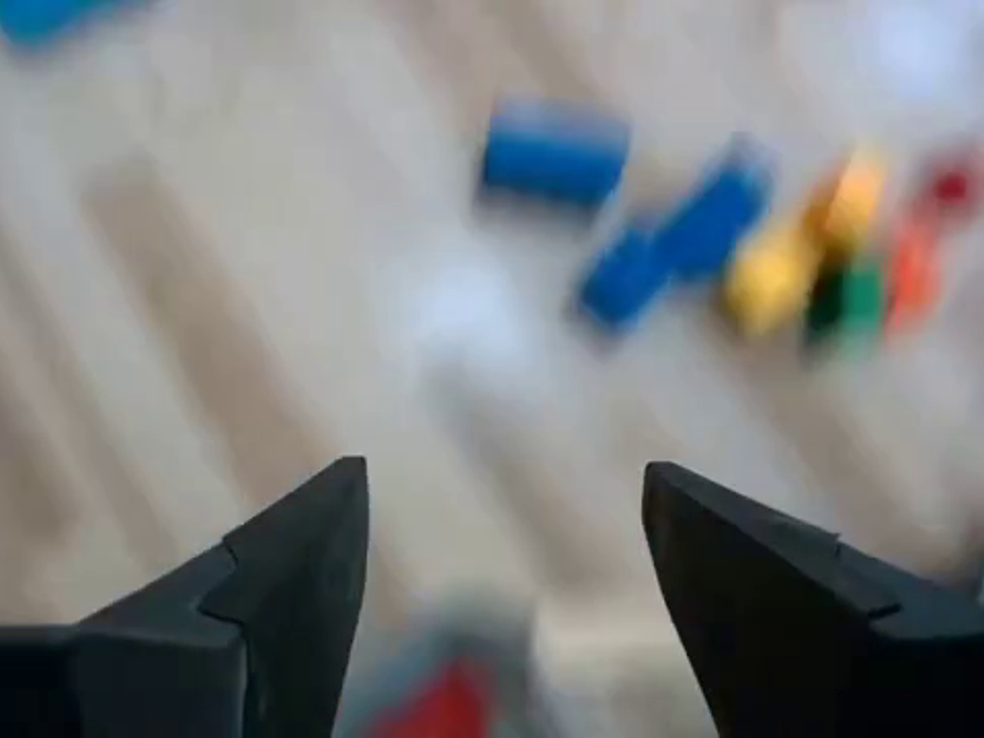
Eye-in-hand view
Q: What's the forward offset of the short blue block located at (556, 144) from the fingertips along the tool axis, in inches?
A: about 9.1 inches
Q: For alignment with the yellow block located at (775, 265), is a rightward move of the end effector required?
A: yes
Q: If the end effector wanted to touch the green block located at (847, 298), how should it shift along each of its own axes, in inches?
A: right: 7.1 inches, then down: 0.9 inches, then forward: 8.5 inches
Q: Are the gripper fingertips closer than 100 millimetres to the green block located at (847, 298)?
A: no
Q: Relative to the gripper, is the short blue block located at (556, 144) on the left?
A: no
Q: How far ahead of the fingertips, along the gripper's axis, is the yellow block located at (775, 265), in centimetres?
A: about 23.5 centimetres
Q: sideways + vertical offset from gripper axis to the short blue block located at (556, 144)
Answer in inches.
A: right: 1.5 inches, then up: 1.9 inches
